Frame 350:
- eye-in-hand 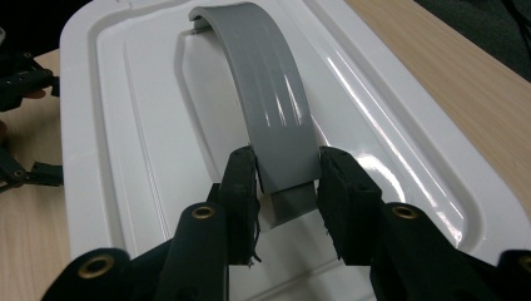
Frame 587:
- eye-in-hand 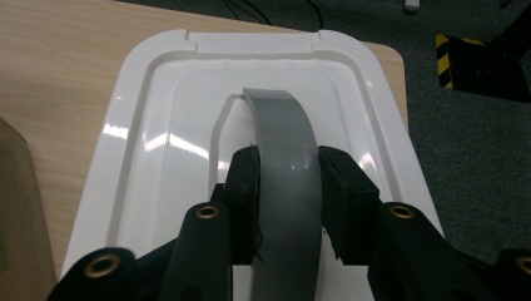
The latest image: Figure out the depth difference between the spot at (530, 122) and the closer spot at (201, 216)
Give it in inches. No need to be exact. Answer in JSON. {"result_in": 39}
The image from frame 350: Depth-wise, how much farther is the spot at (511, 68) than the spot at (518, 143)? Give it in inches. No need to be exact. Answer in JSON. {"result_in": 34}
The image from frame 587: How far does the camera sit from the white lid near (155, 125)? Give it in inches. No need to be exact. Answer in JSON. {"result_in": 9}
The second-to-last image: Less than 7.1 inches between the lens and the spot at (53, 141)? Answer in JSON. {"result": false}
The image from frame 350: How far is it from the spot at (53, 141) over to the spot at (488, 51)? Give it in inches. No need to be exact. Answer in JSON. {"result_in": 61}
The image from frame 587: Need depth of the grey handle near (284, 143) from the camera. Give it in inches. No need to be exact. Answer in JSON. {"result_in": 4}
